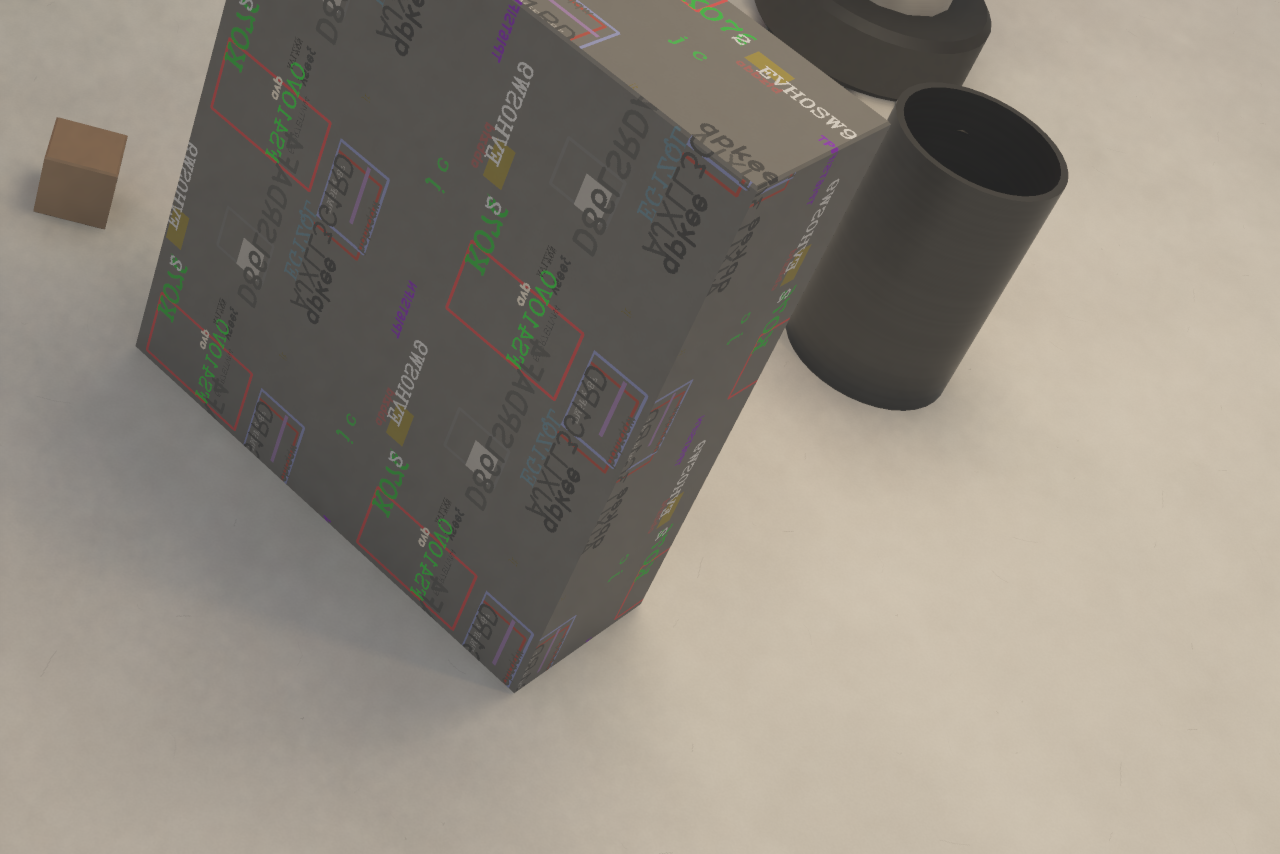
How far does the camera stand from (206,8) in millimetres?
846

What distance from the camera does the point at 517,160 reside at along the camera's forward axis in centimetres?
56.1

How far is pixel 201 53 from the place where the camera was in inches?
32.40

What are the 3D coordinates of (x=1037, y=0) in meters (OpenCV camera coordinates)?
(0.209, -0.224, 1.117)

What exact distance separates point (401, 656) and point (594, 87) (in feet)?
0.64

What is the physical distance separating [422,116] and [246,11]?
68mm

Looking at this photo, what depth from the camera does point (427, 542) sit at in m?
0.64

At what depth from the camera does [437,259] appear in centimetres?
59.3

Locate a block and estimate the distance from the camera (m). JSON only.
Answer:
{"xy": [80, 173], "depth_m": 0.712}

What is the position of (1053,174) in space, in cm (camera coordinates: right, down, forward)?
(15.2, -9.3, 78.0)

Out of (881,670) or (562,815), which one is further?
(881,670)

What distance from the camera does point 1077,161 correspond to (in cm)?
100.5

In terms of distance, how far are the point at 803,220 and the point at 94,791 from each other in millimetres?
242

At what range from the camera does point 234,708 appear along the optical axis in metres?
0.60

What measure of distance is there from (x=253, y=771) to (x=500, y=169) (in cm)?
18.0

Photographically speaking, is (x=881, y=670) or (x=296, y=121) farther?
(x=881, y=670)

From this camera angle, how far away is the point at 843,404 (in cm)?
80.4

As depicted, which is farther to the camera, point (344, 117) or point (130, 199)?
point (130, 199)
